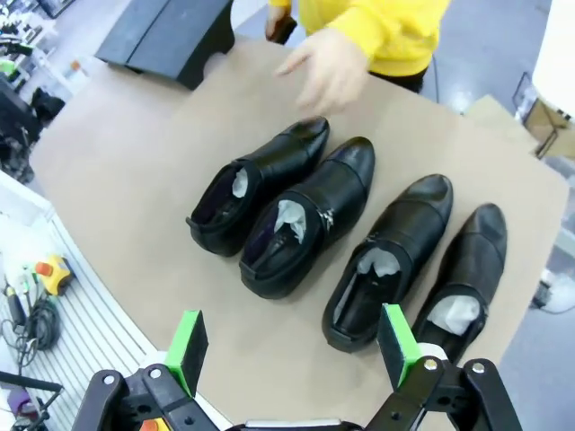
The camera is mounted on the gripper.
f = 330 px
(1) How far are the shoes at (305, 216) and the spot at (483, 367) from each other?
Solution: Best guess: 300 mm.
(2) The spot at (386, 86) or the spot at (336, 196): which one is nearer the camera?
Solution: I'd say the spot at (336, 196).
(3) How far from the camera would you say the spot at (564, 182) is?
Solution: Somewhere near 392 mm.
